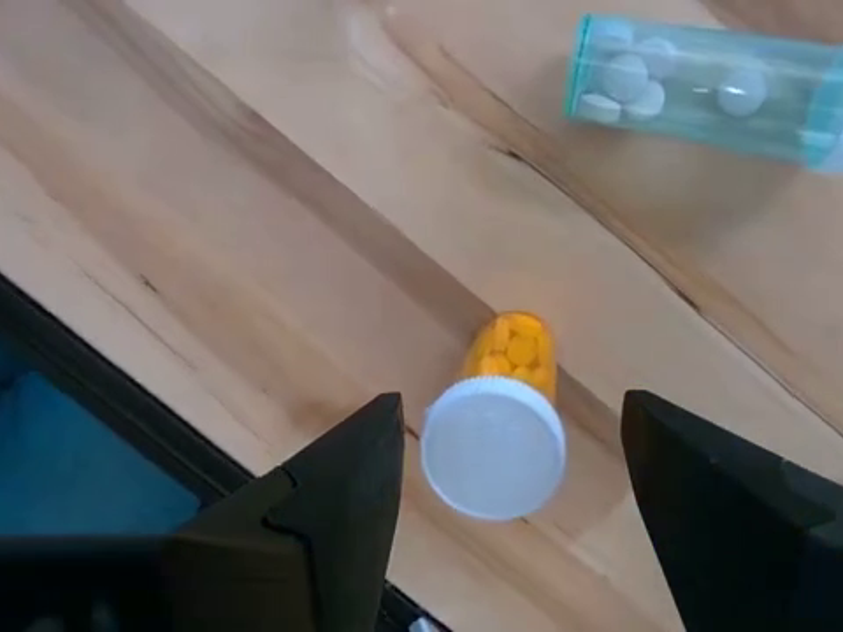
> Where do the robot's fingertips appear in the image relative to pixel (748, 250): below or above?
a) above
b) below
b
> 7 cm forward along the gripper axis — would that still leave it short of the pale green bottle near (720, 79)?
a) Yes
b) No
b
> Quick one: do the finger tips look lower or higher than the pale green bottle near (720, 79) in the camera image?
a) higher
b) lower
b
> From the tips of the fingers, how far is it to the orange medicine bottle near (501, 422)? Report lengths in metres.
0.009 m
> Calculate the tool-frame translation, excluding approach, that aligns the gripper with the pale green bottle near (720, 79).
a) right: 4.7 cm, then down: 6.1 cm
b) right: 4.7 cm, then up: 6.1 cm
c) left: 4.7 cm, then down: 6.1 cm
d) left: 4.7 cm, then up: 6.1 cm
b
